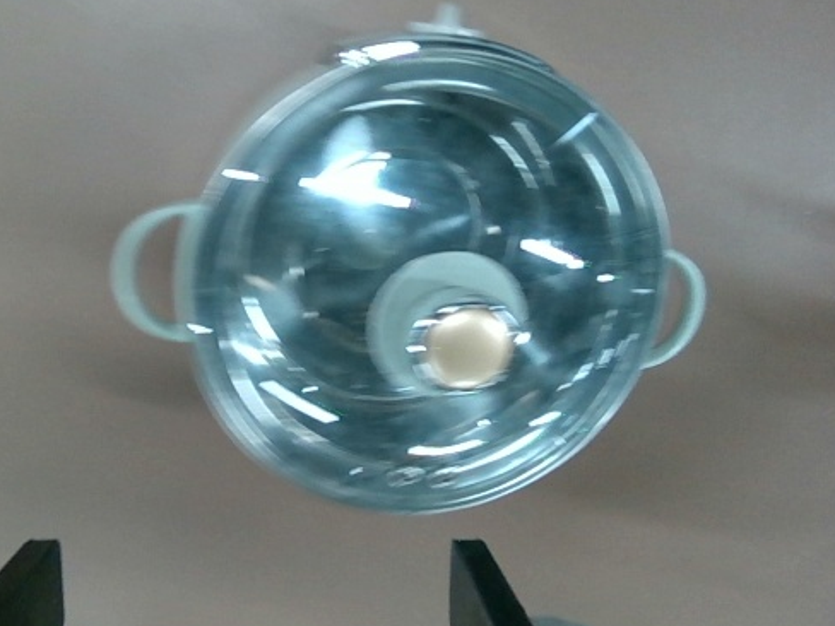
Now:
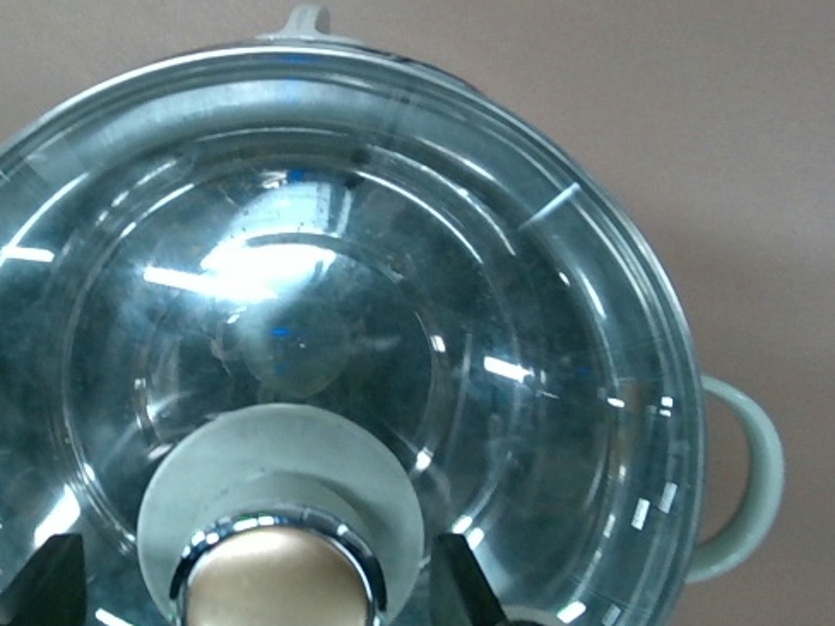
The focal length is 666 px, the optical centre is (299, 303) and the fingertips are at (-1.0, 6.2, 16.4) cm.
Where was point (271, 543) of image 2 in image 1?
[465, 317]
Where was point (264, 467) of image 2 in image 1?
[447, 285]
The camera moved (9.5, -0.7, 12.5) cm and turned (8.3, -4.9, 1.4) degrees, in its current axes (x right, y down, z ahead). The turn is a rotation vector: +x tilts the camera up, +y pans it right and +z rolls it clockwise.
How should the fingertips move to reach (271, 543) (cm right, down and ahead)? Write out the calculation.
In image 1: (465, 317)
Lens distortion: small
With the camera's turn undone = (465, 317) rotated by (-8.3, 4.9, -1.4) degrees = (531, 411)
Shift in x = 531 - 271 = 260 px
Pixels from centre = 531 - 299 = 232 px
Depth = (focal length * move right - pixels from centre * move ahead) / shift = (666 * 9.5 - 232 * 12.5) / 260 = (6327 - 2900) / 260 = 3427 / 260 = 13.2 cm
Right of the camera = (x - centre x) * depth / focal length = (271 - 299) * 13.2 / 666 = -0.6 cm
Down from the camera = (y - centre y) * depth / focal length = (543 - 303) * 13.2 / 666 = 4.8 cm
From the fingertips = (right, down, depth) - fingertips = (-0.6, 4.8, 13.2) - (-1.0, 6.2, 16.4) = (0.4, -1.4, -3.2) cm
Between the fingers? maybe
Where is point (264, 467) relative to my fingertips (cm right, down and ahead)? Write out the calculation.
In image 1: (447, 285)
Lens distortion: small
With the camera's turn undone = (447, 285) rotated by (-8.3, 4.9, -1.4) degrees = (510, 378)
Shift in x = 510 - 264 = 246 px
Pixels from centre = 510 - 299 = 211 px
Depth = (focal length * move right - pixels from centre * move ahead) / shift = (666 * 9.5 - 211 * 12.5) / 246 = (6327 - 2637.5) / 246 = 3689.5 / 246 = 15.0 cm
Right of the camera = (x - centre x) * depth / focal length = (264 - 299) * 15.0 / 666 = -0.8 cm
Down from the camera = (y - centre y) * depth / focal length = (467 - 303) * 15.0 / 666 = 3.7 cm
From the fingertips = (right, down, depth) - fingertips = (-0.8, 3.7, 15.0) - (-1.0, 6.2, 16.4) = (0.2, -2.5, -1.4) cm
Between the fingers? no
